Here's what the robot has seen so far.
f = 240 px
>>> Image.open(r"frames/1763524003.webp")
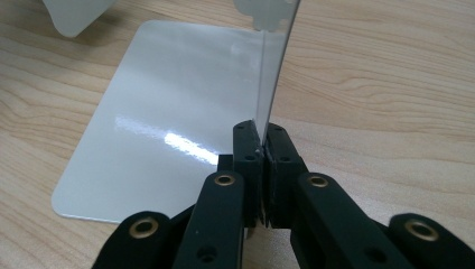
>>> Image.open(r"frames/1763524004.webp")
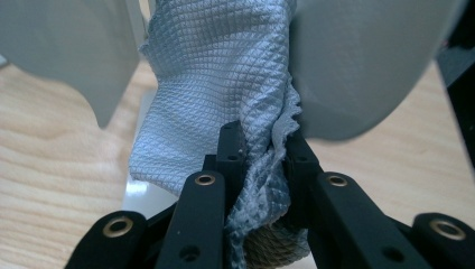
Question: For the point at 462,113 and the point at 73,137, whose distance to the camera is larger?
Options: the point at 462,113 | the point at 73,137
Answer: the point at 462,113

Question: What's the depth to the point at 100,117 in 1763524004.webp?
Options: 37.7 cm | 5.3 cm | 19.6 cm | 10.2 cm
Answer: 19.6 cm

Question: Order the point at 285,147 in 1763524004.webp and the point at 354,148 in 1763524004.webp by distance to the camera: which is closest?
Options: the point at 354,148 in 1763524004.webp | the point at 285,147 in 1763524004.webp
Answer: the point at 285,147 in 1763524004.webp

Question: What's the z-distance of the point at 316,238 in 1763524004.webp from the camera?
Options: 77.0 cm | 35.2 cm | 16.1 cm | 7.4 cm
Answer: 7.4 cm

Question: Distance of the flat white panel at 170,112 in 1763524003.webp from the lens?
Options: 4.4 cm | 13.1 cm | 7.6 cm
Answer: 13.1 cm

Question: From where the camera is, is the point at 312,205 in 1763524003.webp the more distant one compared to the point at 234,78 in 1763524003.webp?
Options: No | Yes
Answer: No

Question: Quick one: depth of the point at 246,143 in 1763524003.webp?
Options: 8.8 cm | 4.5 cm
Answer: 8.8 cm

